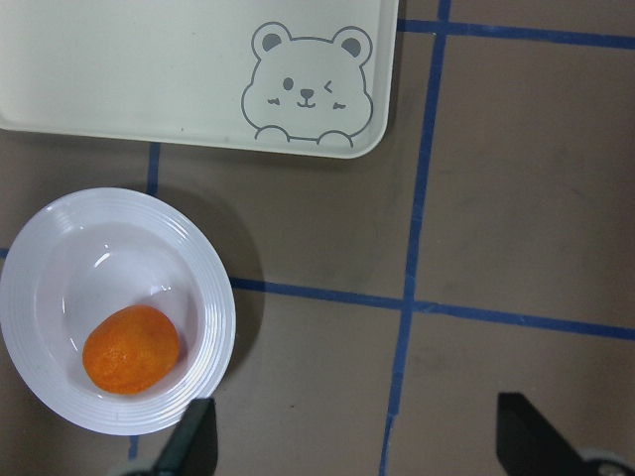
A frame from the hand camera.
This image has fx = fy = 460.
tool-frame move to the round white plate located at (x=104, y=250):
left 211 mm, up 17 mm and forward 268 mm
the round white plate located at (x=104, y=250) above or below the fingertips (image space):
above
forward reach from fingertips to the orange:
216 mm
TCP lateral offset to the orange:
left 168 mm
